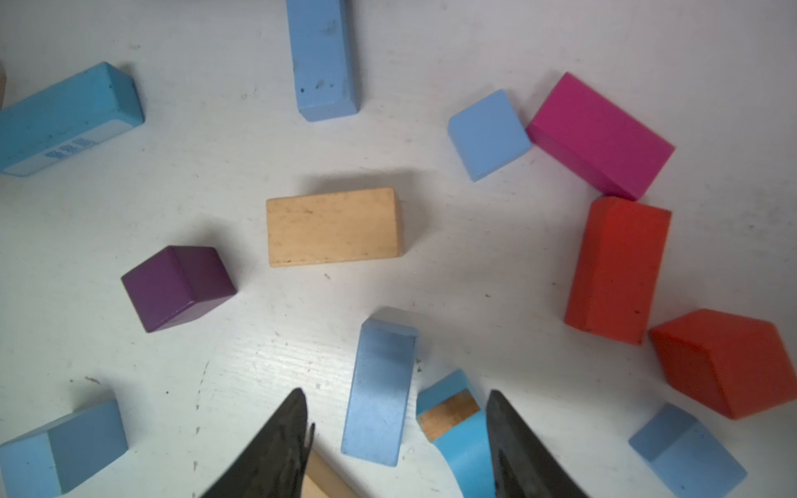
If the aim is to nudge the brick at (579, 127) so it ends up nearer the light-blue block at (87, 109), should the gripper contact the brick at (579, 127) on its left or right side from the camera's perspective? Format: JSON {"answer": "right"}
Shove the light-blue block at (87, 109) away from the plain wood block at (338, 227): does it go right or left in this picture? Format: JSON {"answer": "left"}
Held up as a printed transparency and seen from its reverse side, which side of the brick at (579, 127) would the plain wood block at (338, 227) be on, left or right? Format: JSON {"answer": "right"}
